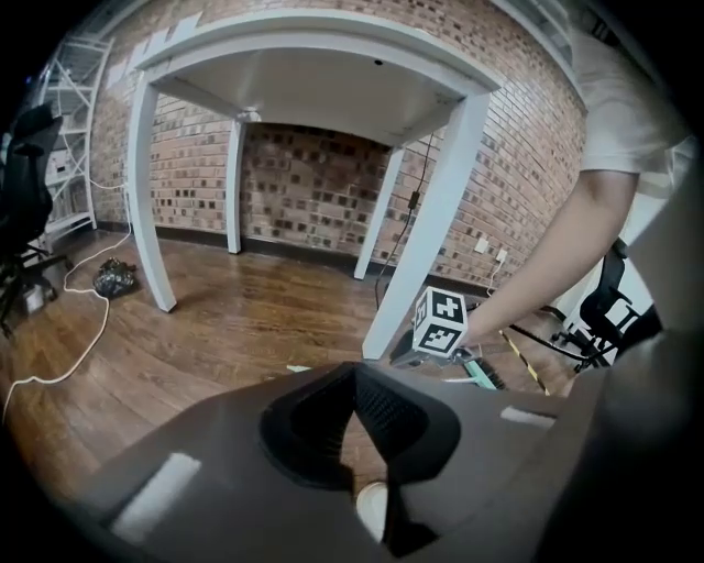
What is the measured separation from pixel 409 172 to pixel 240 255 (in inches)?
40.44

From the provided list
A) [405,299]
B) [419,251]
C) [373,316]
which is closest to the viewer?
[419,251]

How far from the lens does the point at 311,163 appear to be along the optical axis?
2.283 feet

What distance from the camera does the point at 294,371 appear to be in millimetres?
408

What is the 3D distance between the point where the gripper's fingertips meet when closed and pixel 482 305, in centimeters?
21.7

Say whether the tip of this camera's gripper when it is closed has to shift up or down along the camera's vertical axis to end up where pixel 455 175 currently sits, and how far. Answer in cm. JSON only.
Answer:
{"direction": "up", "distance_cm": 24.6}

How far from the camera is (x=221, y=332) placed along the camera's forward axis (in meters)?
0.432

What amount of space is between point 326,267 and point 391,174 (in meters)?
0.601

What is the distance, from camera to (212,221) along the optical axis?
78.6cm

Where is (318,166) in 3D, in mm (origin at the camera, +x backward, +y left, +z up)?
(-706, 162, 559)

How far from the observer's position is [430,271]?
1040 mm

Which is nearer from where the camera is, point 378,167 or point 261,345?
point 261,345

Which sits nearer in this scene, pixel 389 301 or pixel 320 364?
pixel 389 301

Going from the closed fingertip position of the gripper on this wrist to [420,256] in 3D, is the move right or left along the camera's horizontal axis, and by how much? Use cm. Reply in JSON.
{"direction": "right", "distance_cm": 13.4}

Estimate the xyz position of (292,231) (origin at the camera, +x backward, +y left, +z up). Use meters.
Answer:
(-0.867, 0.330, 0.276)

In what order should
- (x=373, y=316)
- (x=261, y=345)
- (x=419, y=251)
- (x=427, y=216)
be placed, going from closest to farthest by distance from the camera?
1. (x=427, y=216)
2. (x=419, y=251)
3. (x=261, y=345)
4. (x=373, y=316)

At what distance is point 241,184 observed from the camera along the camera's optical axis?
707 mm

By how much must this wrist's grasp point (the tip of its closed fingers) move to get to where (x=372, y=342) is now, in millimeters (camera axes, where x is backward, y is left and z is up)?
(-354, -51, -125)

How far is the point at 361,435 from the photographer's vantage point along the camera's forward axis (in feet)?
1.003

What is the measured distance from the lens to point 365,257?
872 millimetres

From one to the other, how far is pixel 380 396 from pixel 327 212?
2.862 ft

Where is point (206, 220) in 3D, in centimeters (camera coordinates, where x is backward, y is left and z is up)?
(-77.8, 87.6, 36.7)

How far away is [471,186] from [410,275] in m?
0.891

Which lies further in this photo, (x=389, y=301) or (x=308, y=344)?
(x=308, y=344)

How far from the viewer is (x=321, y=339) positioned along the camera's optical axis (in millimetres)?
531

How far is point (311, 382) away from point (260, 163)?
97.9cm

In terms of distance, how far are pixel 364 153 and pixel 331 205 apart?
0.306 metres
